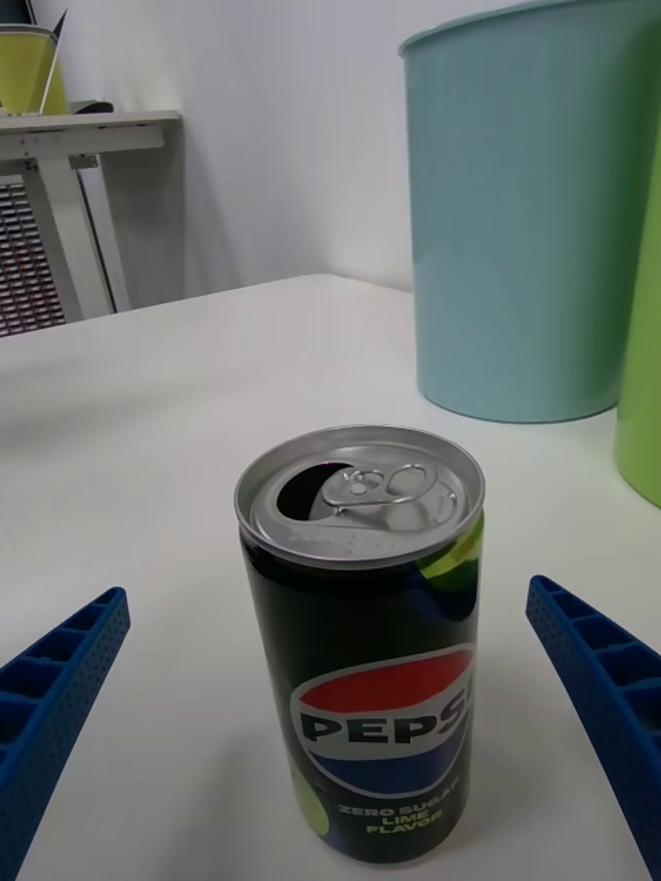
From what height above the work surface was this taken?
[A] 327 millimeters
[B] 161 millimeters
B
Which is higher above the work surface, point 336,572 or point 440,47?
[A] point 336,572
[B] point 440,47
B
